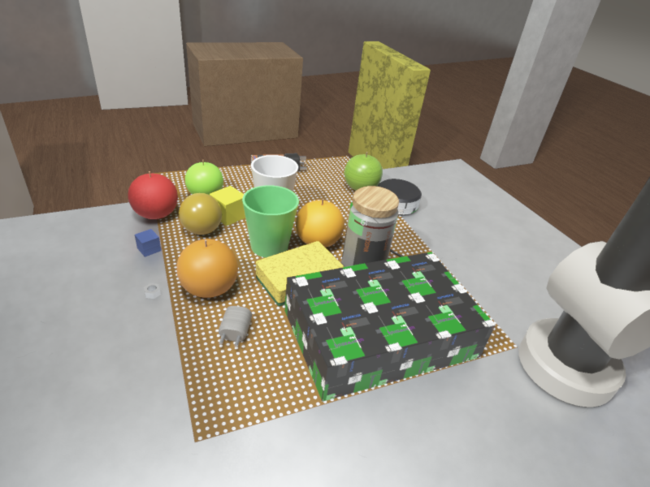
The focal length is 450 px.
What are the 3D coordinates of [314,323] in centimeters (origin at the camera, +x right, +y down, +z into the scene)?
(-1.3, 9.2, 51.5)

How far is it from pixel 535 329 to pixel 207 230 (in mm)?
494

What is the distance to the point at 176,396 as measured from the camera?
0.494 meters

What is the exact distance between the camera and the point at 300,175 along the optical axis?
3.016ft

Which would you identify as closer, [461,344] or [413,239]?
[461,344]

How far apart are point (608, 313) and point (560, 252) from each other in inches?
13.90

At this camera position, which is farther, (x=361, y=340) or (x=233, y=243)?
(x=233, y=243)

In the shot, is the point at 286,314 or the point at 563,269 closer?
the point at 563,269

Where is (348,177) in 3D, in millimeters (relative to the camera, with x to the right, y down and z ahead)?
(46, -127, 860)

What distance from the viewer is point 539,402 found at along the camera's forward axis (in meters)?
0.534

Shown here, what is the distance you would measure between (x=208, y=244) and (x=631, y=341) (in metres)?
0.504

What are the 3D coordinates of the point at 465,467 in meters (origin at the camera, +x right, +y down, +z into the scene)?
(0.146, 0.232, 0.462)

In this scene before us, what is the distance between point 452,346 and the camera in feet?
1.765

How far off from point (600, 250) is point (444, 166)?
54.9cm

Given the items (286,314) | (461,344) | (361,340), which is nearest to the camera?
(361,340)

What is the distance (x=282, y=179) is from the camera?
0.717 m

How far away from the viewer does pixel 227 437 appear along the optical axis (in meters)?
0.463

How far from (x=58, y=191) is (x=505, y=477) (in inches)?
85.38

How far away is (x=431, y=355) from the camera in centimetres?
53.1

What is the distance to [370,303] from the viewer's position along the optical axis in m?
0.550

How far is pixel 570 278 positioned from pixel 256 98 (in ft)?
7.418

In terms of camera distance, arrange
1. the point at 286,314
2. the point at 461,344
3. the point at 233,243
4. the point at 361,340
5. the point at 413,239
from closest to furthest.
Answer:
the point at 361,340 < the point at 461,344 < the point at 286,314 < the point at 233,243 < the point at 413,239

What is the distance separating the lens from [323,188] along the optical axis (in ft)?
2.909
